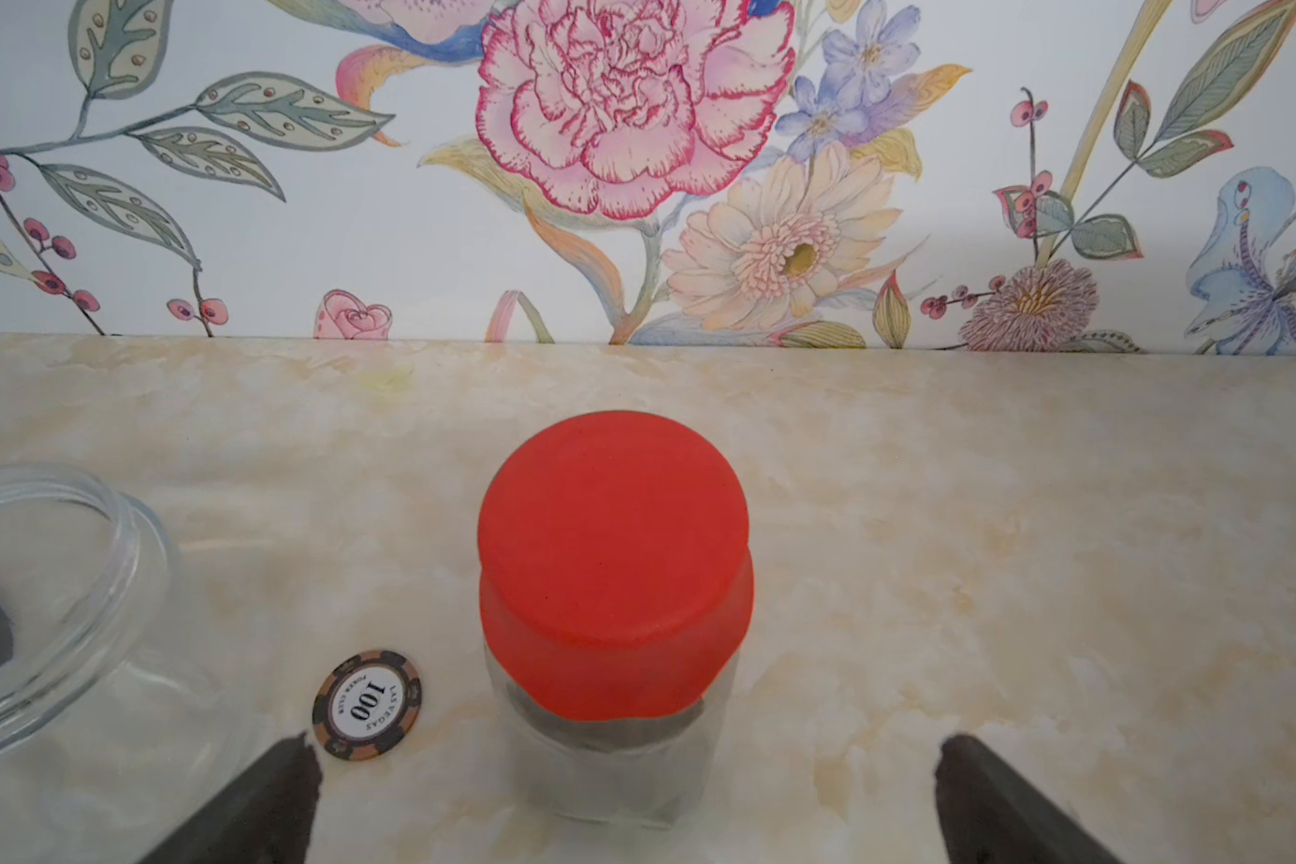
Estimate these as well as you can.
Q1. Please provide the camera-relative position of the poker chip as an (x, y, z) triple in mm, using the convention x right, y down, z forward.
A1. (-101, 104, 243)

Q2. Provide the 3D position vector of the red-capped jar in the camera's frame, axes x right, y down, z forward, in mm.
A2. (-3, 38, 131)

